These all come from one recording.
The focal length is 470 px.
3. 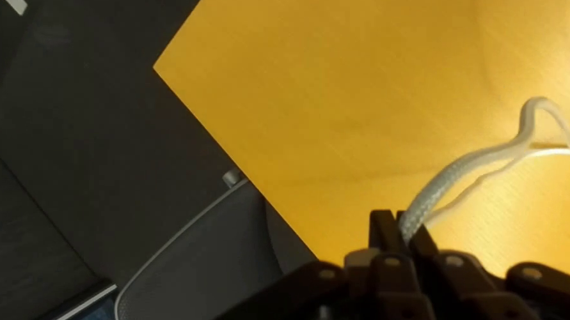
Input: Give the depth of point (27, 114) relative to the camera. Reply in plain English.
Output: Its depth is about 82.3in.
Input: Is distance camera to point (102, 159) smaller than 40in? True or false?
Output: false
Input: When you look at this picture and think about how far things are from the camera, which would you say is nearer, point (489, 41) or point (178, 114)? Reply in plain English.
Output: Point (489, 41) is closer.
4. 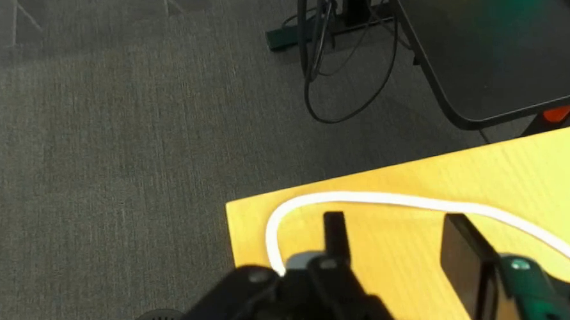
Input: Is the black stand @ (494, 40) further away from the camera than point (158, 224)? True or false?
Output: false
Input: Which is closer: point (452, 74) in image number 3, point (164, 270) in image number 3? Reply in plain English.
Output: Point (452, 74) in image number 3 is closest.
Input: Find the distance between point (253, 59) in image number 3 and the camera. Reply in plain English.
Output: That's 23.3in.
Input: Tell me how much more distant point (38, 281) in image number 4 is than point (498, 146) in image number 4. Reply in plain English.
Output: Just about 36.7in.
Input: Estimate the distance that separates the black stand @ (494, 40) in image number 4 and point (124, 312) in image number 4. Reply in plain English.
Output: Close to 44.5in.
